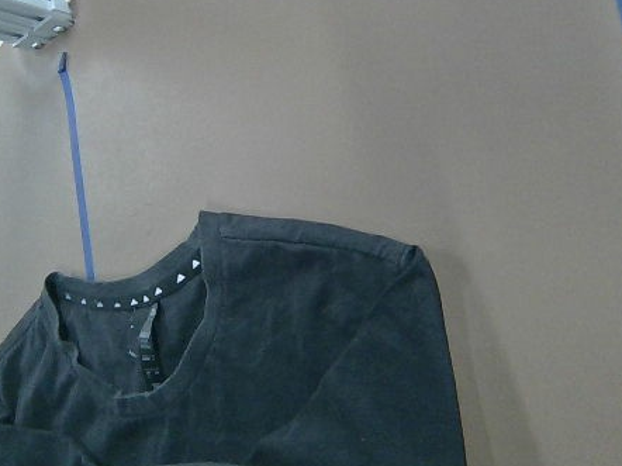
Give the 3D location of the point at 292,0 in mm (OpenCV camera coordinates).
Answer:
(-11, -140, 386)

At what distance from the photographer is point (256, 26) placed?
0.402 metres

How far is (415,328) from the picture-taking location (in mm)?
332

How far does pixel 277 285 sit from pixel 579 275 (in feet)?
0.524

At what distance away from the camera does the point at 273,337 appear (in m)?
0.381

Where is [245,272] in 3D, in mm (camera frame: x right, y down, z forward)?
(-40, 24, 394)

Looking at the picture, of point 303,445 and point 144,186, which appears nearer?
point 303,445

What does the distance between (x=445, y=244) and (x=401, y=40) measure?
110 millimetres

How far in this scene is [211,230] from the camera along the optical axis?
417 mm

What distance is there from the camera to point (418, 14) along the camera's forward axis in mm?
339

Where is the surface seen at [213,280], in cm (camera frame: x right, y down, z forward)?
(-6.2, 3.1, 41.3)

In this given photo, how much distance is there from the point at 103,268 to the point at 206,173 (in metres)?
0.129

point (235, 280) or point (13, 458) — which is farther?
point (13, 458)

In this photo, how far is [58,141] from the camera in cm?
52.6

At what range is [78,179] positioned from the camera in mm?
510

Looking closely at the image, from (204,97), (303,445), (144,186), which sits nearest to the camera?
(303,445)

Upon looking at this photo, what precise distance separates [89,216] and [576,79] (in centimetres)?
36.1

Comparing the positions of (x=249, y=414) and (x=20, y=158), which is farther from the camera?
(x=20, y=158)

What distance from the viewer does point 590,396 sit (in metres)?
0.293

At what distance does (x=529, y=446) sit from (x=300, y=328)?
0.128m

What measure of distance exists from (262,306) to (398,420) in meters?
0.102

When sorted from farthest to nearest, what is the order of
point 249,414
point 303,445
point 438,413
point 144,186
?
point 144,186 > point 249,414 > point 303,445 > point 438,413

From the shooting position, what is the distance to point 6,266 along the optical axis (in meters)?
0.576
